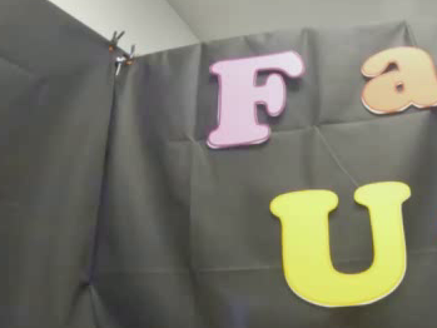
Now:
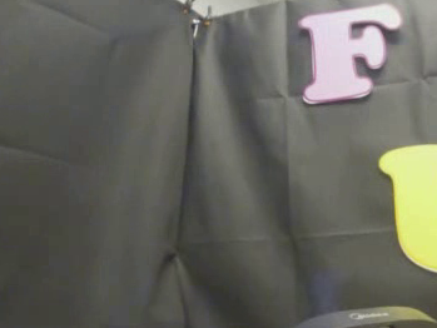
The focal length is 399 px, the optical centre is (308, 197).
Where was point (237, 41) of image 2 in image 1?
[153, 83]
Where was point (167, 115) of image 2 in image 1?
[85, 153]
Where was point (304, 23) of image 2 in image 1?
[215, 68]
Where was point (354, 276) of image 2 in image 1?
[247, 306]
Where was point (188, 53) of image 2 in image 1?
[109, 92]
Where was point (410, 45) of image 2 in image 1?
[308, 93]
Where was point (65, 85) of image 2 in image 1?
out of view
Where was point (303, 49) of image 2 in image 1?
[211, 94]
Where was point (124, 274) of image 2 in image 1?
[44, 300]
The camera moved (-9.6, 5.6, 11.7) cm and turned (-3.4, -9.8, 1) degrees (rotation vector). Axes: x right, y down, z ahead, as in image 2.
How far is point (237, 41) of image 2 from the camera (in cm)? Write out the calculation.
Match in image 1: (153, 83)
Lens distortion: too large to triangulate
Depth ≈ 128.4 cm
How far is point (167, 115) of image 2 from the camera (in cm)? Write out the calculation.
Match in image 1: (85, 153)
Lens distortion: too large to triangulate
Depth ≈ 115.5 cm
